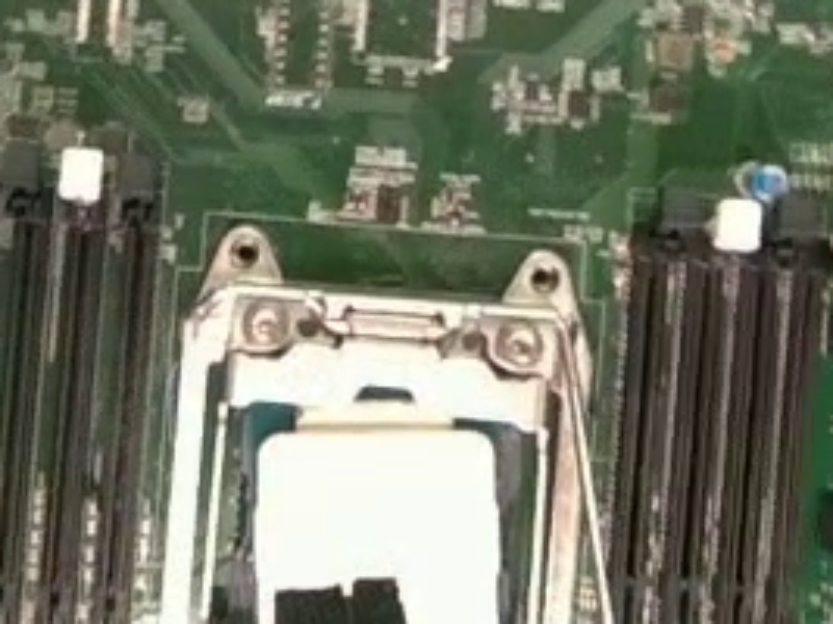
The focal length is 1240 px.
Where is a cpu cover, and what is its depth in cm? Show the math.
Location: (375, 316)
Endpoints: (160, 470), (596, 507)
Apparent size = sqrt((596 - 160)^2 + (507 - 470)^2) = 438 px
Actual size: about 8.0 cm
Depth = focal length * actual size / apparent size = 1240 * 8.0 / 438 = 22.6 cm
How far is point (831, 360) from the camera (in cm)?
21.9
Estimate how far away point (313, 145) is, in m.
0.23
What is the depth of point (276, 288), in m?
0.23
